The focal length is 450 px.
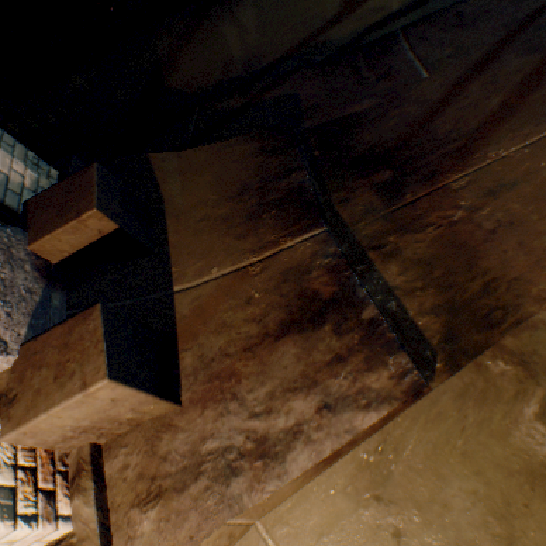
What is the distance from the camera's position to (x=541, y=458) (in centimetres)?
170

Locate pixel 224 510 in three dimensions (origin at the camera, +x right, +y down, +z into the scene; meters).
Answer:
(-0.18, 0.81, 1.71)

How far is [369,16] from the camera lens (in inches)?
120

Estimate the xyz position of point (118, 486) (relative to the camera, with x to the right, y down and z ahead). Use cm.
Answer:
(-61, 82, 183)

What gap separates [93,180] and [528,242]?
73.4 inches

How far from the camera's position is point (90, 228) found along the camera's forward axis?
6.65ft

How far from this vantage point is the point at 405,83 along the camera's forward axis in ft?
8.04

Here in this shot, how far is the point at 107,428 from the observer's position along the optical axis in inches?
72.2

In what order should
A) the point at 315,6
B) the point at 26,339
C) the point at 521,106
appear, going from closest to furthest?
the point at 26,339, the point at 521,106, the point at 315,6

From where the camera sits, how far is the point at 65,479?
1.81m

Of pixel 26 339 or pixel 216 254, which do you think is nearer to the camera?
pixel 26 339

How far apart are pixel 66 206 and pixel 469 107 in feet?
6.56

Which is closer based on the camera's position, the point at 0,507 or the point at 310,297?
the point at 0,507

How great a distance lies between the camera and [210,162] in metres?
2.58

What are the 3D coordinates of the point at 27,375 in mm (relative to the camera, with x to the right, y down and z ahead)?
(-942, 386, 1681)

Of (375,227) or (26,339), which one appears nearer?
(26,339)

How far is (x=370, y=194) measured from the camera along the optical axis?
7.41ft

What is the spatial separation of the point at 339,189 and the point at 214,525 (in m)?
1.55

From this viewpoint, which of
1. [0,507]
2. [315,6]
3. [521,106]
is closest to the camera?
[0,507]

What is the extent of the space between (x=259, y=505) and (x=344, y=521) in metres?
0.31

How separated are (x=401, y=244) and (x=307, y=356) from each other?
0.66 meters

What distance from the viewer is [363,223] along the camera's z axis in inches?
87.1

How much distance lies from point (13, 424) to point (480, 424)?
1.65 m
